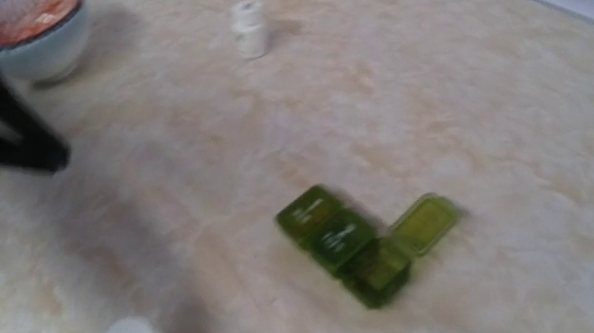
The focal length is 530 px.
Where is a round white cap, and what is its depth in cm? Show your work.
Location: (249, 11)
Edge pixels: (232, 12), (262, 12)
Size in pixels = 262 - 232 = 30 px
Actual size ≈ 2.8 cm
Distance = focal length × actual size / size in pixels = 530 × 2.8 / 30 = 49.5 cm
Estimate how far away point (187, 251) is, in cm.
35.4
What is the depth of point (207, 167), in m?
0.41
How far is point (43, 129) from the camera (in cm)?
23.3
